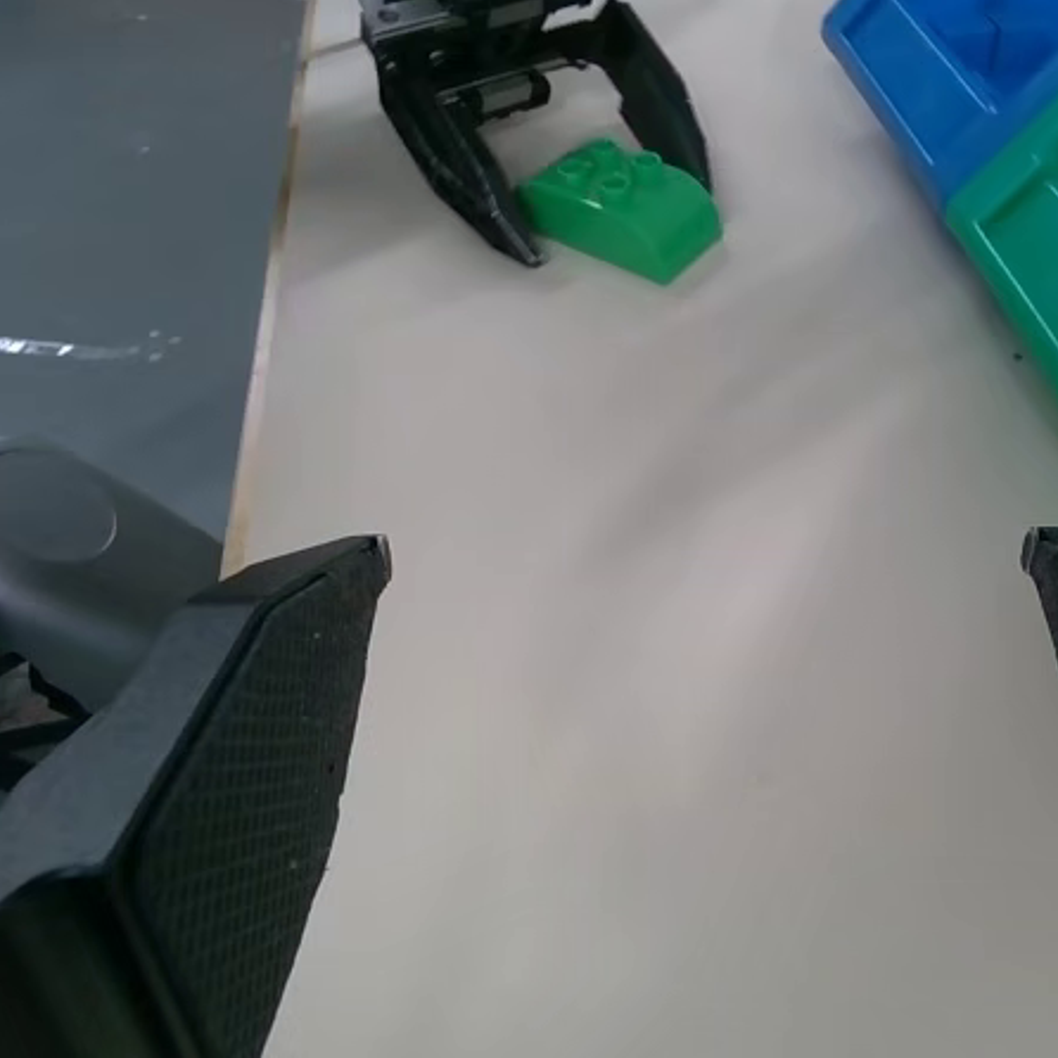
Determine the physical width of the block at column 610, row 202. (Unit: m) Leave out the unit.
0.04
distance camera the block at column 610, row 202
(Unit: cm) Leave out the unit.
28
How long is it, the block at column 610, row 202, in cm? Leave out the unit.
6
